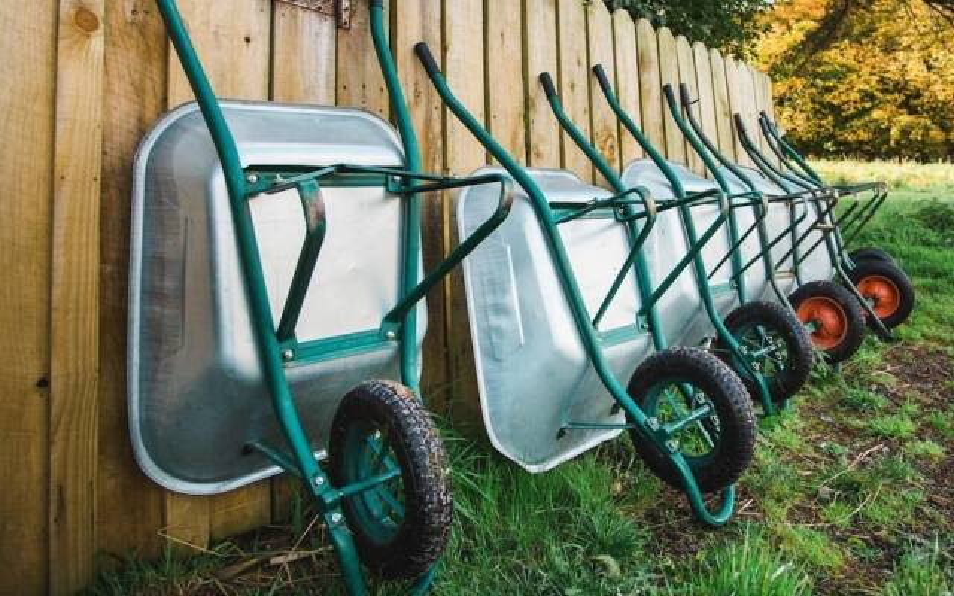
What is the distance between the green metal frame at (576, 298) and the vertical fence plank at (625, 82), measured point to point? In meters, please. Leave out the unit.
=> 1.48
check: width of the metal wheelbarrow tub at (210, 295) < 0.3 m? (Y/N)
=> N
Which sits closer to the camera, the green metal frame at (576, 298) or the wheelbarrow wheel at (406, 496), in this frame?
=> wheelbarrow wheel
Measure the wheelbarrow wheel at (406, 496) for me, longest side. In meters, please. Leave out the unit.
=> 0.37
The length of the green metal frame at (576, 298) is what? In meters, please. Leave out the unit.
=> 1.37
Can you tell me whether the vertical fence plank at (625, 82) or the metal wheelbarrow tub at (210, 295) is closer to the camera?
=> metal wheelbarrow tub
